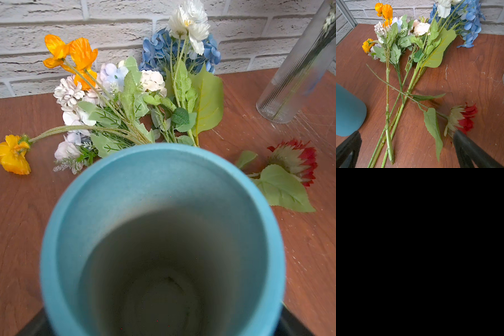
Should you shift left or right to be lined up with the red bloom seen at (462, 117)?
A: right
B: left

A

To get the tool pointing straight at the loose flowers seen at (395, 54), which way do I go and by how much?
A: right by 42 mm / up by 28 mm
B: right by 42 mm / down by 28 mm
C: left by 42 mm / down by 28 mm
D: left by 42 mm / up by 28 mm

D

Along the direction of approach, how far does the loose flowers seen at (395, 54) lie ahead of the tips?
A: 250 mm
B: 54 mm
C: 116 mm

A

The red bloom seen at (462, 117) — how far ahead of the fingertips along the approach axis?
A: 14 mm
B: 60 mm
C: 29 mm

B

